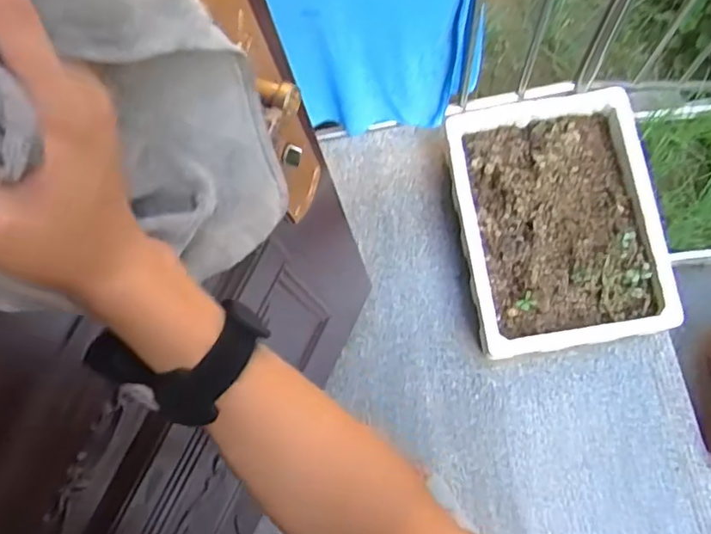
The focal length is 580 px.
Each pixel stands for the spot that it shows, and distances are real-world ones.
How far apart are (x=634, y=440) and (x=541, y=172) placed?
66.2 cm

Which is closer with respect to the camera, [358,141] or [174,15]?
[174,15]

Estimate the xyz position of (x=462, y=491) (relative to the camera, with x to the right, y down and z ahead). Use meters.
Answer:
(0.249, 0.522, 1.319)

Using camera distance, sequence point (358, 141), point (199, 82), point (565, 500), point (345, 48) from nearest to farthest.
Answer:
point (199, 82), point (345, 48), point (565, 500), point (358, 141)

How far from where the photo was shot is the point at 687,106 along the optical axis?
1436 mm

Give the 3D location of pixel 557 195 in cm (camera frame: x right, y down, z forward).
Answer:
(47.1, -16.6, 131.8)

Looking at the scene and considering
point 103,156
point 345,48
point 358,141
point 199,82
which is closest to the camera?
point 103,156

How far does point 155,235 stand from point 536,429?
120.8cm

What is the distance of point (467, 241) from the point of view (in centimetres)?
133.5

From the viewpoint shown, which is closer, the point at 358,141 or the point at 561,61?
the point at 358,141

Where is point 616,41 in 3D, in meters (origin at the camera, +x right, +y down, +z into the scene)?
(0.887, -0.763, 1.917)

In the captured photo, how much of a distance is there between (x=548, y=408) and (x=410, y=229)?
55.5cm

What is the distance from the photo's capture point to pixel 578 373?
134.5 cm

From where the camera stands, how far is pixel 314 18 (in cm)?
98.1

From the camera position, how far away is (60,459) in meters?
0.444

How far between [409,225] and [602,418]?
661 millimetres

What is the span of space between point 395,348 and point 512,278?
333mm

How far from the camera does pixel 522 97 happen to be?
1356 mm

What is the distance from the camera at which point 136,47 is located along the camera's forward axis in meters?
0.257

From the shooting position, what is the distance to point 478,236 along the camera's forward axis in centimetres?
131.8

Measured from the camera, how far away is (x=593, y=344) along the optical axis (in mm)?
1324

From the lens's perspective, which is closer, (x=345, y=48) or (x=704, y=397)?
(x=345, y=48)

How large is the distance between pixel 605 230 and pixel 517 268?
0.222 meters
